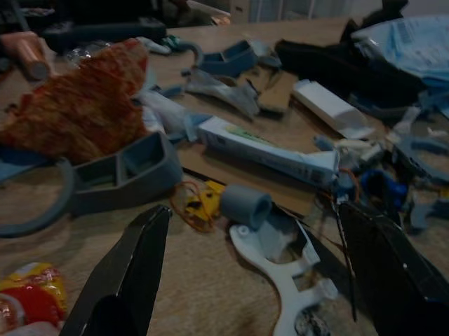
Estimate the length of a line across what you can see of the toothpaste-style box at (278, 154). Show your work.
Real size ≈ 12.7 cm
Opposite edges: (198, 131), (336, 172)
Apparent size = √((336 - 198)² + (172 - 131)²) = 144 px
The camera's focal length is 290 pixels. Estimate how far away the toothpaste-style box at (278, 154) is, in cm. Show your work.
Depth = focal length × real size / apparent size = 290 × 12.7 / 144 = 25.6 cm
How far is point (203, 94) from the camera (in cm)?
38.1
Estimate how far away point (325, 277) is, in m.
0.192
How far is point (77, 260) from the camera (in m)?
0.194
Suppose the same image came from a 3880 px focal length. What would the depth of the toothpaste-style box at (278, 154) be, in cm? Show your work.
Depth = focal length × real size / apparent size = 3880 × 12.7 / 144 = 342.2 cm
